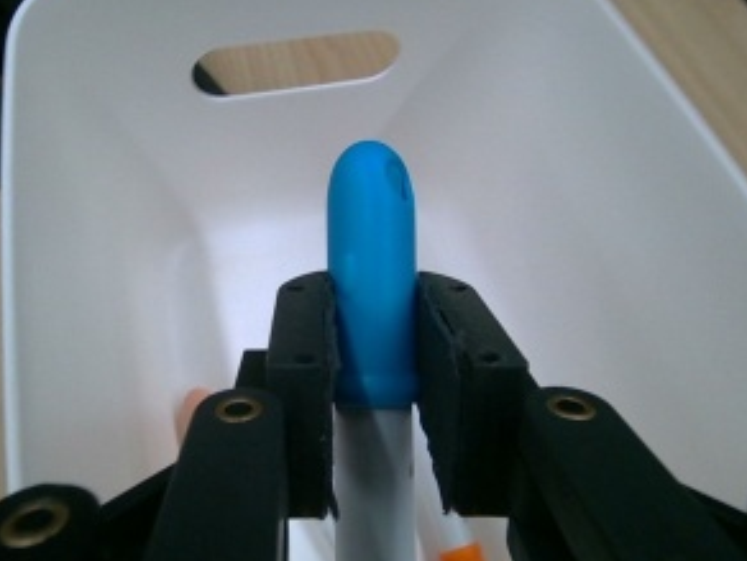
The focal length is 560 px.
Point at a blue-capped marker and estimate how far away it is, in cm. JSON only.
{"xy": [369, 195], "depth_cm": 11.3}
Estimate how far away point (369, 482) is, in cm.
9.1
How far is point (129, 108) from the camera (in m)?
0.205
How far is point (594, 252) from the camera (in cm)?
20.3
